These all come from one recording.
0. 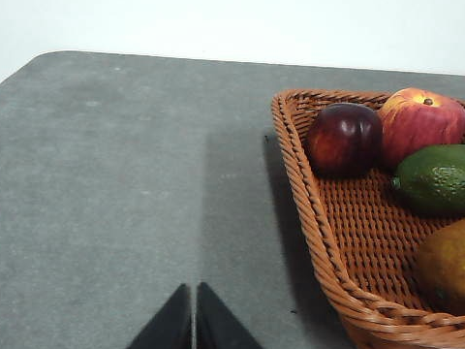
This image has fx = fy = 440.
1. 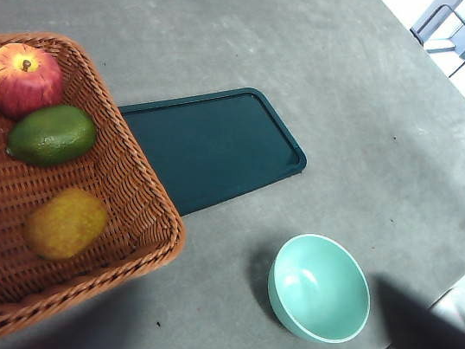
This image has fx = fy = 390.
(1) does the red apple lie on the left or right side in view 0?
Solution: right
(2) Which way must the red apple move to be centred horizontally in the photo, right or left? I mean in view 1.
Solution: right
